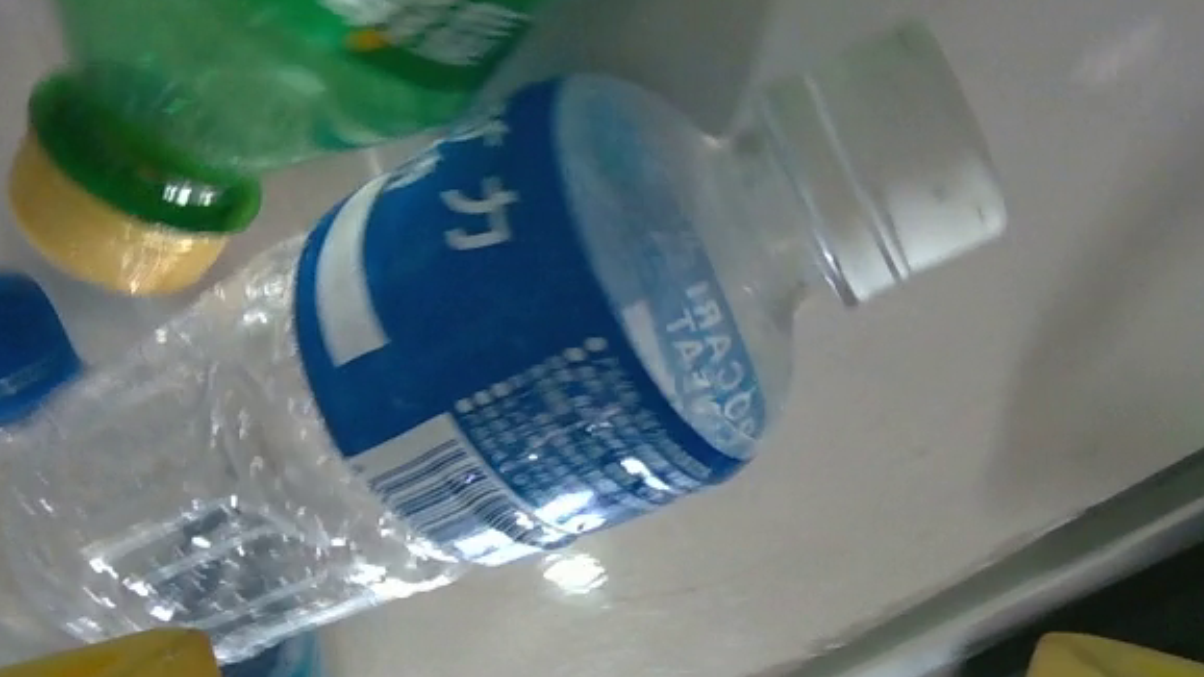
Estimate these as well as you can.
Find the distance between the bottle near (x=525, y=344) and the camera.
about 96mm
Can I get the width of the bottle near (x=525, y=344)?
about 55mm
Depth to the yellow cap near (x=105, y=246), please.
about 118mm
